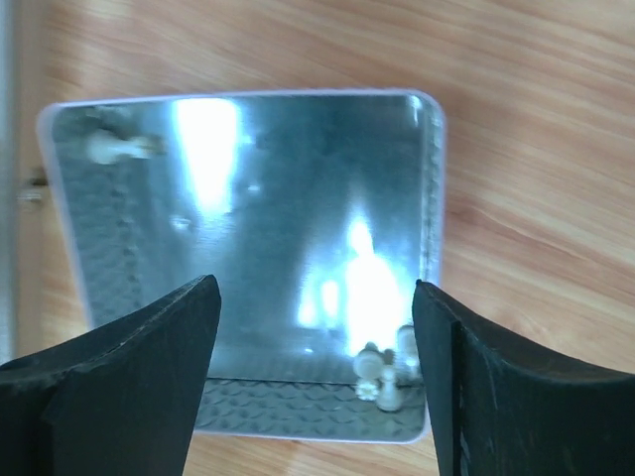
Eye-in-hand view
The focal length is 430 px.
the spot at (574, 66) or the spot at (145, 162) nearer to camera
Reply in plain English. Between the spot at (574, 66) and the spot at (145, 162), the one more in the foreground is the spot at (574, 66).
In this photo, does the spot at (339, 255) lie less than 15 inches from the point the shot was taken from? Yep
Where along the depth axis is the spot at (276, 102), counting from the camera? [inches] Reply in plain English. The scene depth at the spot at (276, 102) is 8.4 inches.
